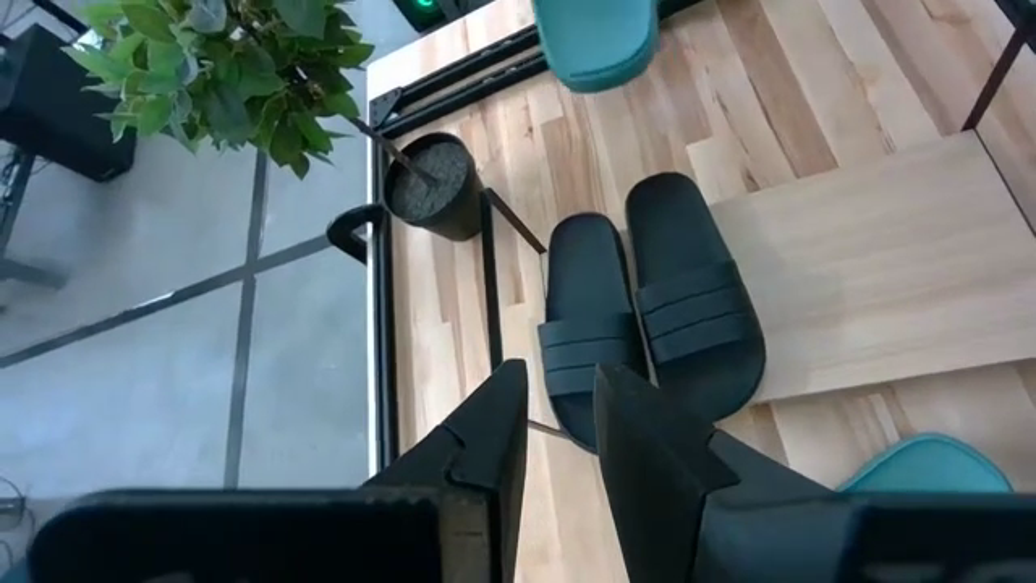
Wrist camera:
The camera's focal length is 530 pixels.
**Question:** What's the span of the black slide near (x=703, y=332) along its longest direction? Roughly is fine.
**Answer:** ~24 cm

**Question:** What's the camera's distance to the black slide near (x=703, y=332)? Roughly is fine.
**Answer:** ~44 cm

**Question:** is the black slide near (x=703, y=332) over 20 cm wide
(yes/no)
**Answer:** no

